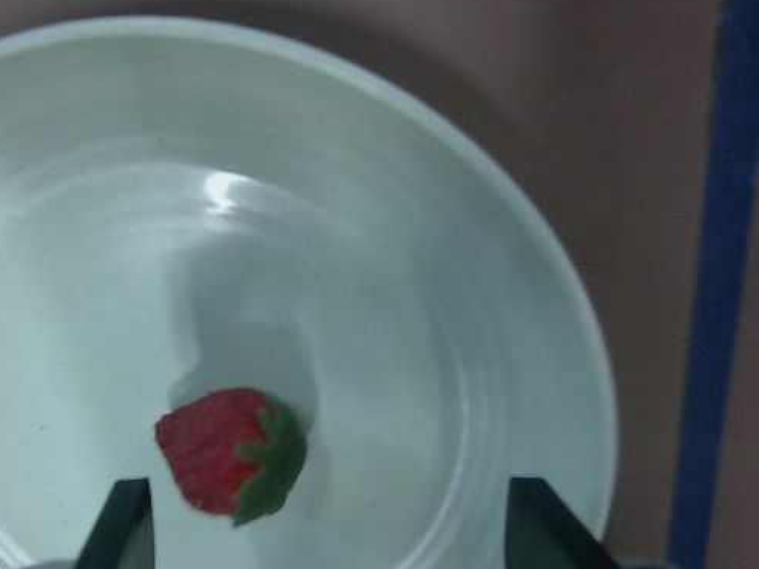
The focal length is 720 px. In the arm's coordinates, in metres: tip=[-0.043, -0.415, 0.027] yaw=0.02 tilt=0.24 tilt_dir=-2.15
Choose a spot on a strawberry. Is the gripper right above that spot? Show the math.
Strawberry: pixel (232, 446)
Where the gripper would land: (340, 449)
Offset right in the image ≈ -0.025 m
Offset up in the image ≈ 0.007 m
Image right, in the arm's axes = (cos(yaw), sin(yaw)) = (cos(0.02), sin(0.02)) = (1.000, 0.020)
Image up, in the arm's axes = (-sin(yaw), cos(yaw)) = (-0.020, 1.000)
Move = offset right * image right + offset up * image up = -0.025 * (1.000, 0.020) + 0.007 * (-0.020, 1.000) = (-0.025, 0.007) m
Goal = tip + move = (-0.043, -0.415) + (-0.025, 0.007) = (-0.068, -0.408) m
Length of the move = sqrt((-0.025)^2 + 0.007^2) = 0.026 m
Lined up (within 0.02 m)? 0.026 >= 0.02, so no
